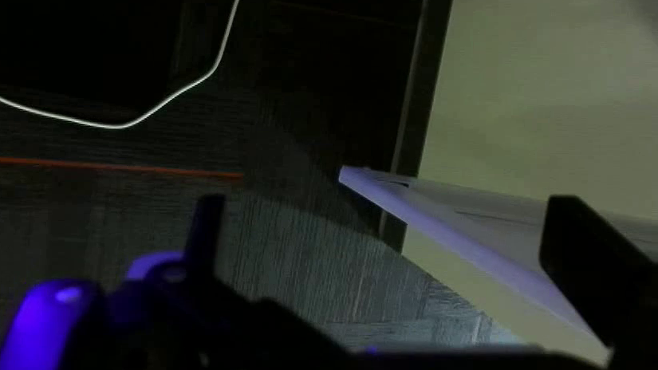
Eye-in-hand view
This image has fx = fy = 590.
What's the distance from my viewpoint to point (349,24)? 1.47 m.
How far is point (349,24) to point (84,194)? 0.77 m.
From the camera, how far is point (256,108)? 1.44 m.
